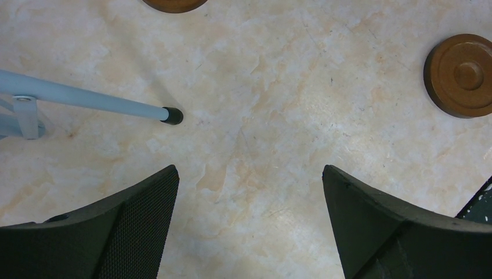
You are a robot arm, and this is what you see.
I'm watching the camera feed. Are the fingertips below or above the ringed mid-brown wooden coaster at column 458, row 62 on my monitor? In the picture, the fingertips are below the ringed mid-brown wooden coaster at column 458, row 62.
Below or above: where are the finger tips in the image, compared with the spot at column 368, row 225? The finger tips appear above the spot at column 368, row 225 in the image.
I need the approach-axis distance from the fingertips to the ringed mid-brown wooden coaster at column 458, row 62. The fingertips would come level with the ringed mid-brown wooden coaster at column 458, row 62 after a forward move of 20.2 centimeters.
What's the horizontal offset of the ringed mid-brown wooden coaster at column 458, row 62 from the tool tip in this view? With respect to the gripper tips, the lateral displacement of the ringed mid-brown wooden coaster at column 458, row 62 is 27.0 centimeters to the right.
